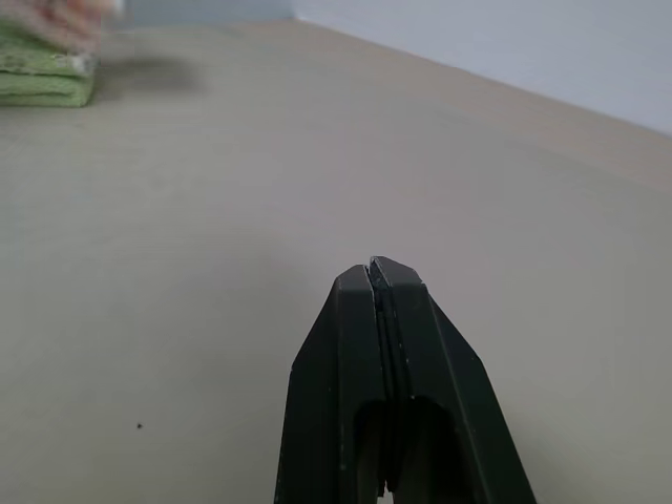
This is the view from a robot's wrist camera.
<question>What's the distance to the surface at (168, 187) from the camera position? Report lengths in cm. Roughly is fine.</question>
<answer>29</answer>
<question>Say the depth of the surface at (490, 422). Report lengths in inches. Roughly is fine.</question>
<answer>2</answer>
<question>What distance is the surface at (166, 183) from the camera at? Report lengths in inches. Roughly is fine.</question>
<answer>12</answer>
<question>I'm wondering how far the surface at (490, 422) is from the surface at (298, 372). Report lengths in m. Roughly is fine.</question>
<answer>0.03</answer>
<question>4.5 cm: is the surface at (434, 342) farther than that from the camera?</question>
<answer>Yes</answer>
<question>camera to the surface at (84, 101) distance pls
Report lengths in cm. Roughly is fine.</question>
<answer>40</answer>
